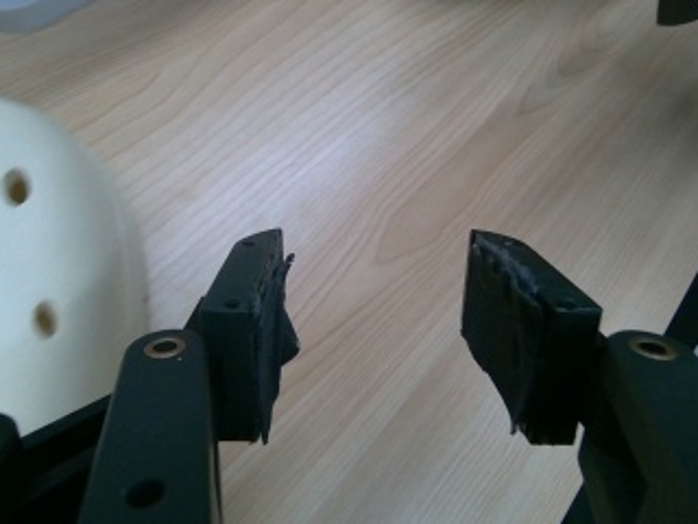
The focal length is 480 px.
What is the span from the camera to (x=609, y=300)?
239 mm

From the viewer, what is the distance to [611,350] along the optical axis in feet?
0.232

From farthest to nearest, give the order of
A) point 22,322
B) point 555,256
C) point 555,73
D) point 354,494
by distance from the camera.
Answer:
point 555,73
point 555,256
point 354,494
point 22,322

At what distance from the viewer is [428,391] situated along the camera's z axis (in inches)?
7.72

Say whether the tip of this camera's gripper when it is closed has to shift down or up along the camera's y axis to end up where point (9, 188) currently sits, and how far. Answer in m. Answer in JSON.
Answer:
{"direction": "up", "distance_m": 0.025}

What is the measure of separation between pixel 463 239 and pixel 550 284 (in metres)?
0.147

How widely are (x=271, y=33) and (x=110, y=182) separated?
0.110 m

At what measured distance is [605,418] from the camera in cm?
7.1

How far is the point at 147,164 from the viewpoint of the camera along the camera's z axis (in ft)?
0.634

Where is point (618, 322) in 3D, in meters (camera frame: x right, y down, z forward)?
(0.132, 0.029, 0.236)

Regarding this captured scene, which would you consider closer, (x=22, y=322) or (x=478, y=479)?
(x=22, y=322)

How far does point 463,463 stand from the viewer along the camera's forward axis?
0.191 metres

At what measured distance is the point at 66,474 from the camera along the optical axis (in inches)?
2.41

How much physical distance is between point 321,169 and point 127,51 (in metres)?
0.102

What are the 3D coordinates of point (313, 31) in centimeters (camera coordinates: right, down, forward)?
(-1.9, -11.8, 24.1)

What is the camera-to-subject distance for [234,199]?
0.199 m

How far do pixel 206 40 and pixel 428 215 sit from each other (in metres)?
0.134

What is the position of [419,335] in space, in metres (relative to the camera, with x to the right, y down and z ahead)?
(0.030, 0.031, 0.203)

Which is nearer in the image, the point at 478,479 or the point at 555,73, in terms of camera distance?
the point at 478,479

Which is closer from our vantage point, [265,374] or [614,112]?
[265,374]

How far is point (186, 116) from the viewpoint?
20.5 cm

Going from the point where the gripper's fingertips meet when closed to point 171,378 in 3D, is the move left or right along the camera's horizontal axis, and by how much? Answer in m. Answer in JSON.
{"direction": "left", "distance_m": 0.030}

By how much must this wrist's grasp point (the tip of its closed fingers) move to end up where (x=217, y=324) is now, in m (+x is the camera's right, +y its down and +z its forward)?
(-0.026, 0.002, -0.040)

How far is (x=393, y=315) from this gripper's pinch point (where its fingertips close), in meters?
0.091

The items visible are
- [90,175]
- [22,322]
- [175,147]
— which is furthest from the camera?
[175,147]

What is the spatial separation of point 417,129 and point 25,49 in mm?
180

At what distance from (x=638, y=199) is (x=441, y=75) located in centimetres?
12.9
